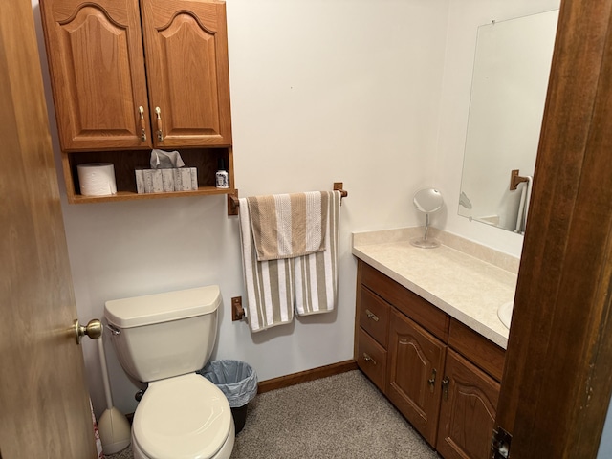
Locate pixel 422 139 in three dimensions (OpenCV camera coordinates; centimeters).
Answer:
(66, -51, 231)

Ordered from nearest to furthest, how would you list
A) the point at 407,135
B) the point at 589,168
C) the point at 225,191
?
1. the point at 589,168
2. the point at 225,191
3. the point at 407,135

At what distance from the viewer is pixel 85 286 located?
6.04 ft

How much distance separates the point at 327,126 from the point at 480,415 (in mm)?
1459

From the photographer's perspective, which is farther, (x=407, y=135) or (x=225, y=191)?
(x=407, y=135)

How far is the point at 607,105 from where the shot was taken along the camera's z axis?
0.48m

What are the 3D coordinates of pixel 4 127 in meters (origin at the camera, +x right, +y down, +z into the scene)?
(-0.47, -0.16, 0.63)

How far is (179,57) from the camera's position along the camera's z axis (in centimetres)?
156

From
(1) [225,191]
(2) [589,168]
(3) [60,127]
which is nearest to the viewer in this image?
(2) [589,168]

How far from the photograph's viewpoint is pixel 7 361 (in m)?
0.56

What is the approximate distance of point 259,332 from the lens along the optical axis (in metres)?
2.23

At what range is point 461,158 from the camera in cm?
219

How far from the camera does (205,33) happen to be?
1573 millimetres

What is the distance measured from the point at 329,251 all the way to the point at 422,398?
0.84 meters

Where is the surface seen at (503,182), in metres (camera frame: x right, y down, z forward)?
(0.96, -0.23, 1.98)

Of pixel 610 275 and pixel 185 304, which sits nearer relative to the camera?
pixel 610 275

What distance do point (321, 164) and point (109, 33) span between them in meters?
1.10

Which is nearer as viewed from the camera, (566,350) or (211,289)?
(566,350)

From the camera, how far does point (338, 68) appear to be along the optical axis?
2035 mm

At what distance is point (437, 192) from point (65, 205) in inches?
72.7

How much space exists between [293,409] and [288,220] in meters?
1.03

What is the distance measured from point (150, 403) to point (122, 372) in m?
0.44

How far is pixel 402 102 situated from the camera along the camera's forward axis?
2.21m
